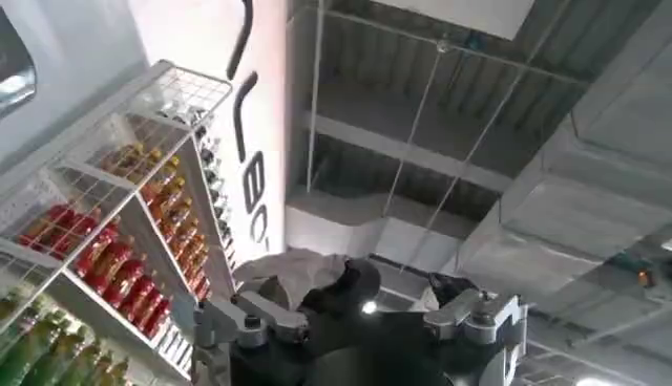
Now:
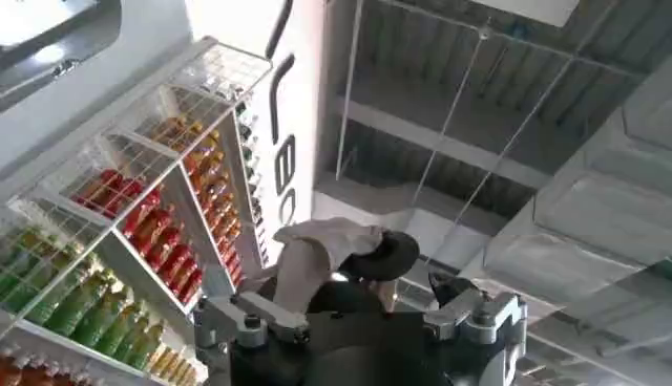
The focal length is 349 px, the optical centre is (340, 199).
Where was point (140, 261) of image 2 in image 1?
[96, 300]
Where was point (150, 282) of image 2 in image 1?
[110, 320]
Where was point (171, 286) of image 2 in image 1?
[135, 322]
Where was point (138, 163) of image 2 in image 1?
[89, 197]
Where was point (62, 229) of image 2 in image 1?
[4, 272]
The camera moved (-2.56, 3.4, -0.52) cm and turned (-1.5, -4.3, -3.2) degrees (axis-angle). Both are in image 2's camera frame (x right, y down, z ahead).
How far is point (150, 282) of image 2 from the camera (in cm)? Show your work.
In image 1: (110, 320)
Lens distortion: small
Corrected for the turn = (110, 320) rotated by (1.5, 4.3, 3.2) degrees = (142, 293)
Shift in y = 293 - 282 = 11 px
Pixels from centre = 293 - 199 = 94 px
Depth = (focal length × move down - pixels from centre × move ahead) / shift = (349 × 3.4 - 94 × (-0.52)) / 11 = (1186.6 - (-48.88)) / 11 = 1235.48 / 11 = 112.3 cm
